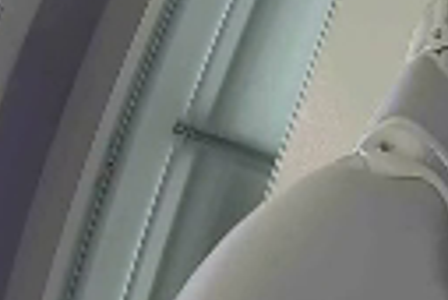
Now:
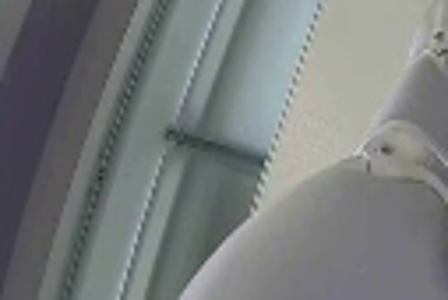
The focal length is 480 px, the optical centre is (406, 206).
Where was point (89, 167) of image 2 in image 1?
[100, 159]
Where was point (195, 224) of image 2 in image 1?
[203, 218]
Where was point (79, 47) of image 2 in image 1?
[91, 39]
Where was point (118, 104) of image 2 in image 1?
[129, 97]
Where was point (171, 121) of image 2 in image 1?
[181, 115]
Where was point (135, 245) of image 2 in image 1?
[143, 237]
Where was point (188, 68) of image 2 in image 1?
[199, 64]
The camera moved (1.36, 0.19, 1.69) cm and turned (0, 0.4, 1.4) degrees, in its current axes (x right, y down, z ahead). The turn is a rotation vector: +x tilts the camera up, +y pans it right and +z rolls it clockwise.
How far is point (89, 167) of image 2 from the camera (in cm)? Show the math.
Same point in image 1: (100, 159)
Lens distortion: too large to triangulate
Depth by eye ≈ 155.9 cm
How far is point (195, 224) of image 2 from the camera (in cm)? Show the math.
Same point in image 1: (203, 218)
Lens distortion: too large to triangulate
Depth by eye ≈ 183.7 cm
